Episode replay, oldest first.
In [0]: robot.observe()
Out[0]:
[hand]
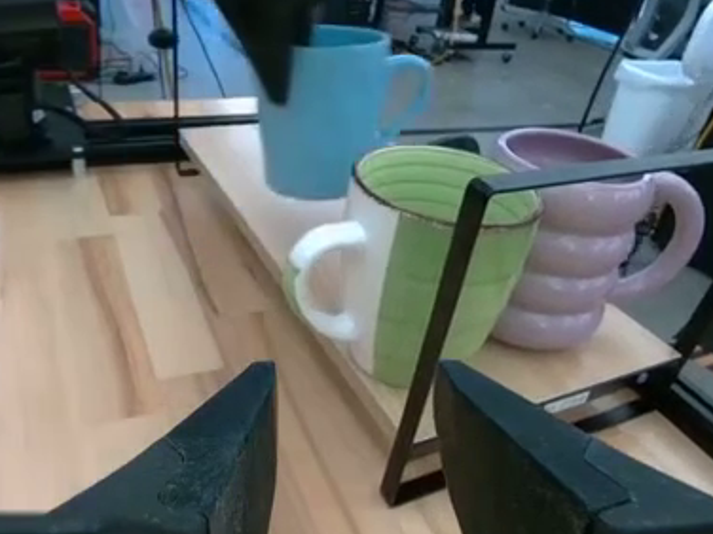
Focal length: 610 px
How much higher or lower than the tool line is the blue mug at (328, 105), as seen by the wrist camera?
In gripper coordinates, the vertical delta from the gripper's pointing axis to the blue mug at (328, 105) is 2.4 cm up.
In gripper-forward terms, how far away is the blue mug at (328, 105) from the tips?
The axial distance from the jaws to the blue mug at (328, 105) is 28.4 cm.
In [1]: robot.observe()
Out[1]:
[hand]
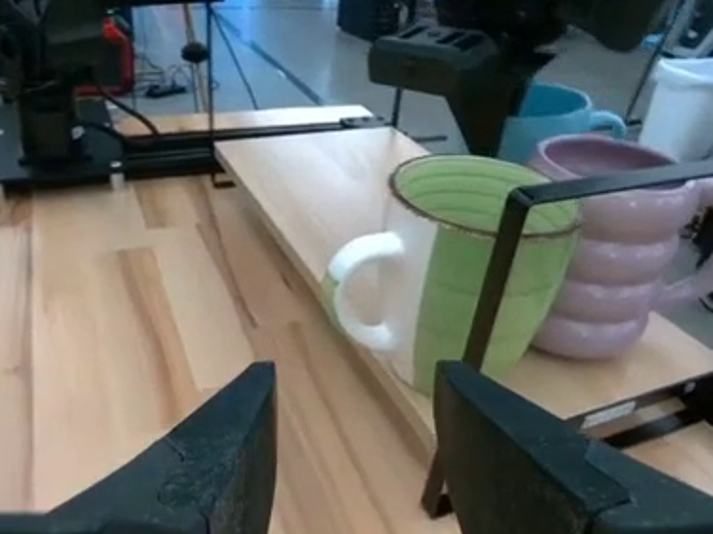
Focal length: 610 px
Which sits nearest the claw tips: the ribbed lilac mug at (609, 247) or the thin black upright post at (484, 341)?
If you compare the ribbed lilac mug at (609, 247) and the thin black upright post at (484, 341), the one nearest the gripper jaws is the thin black upright post.
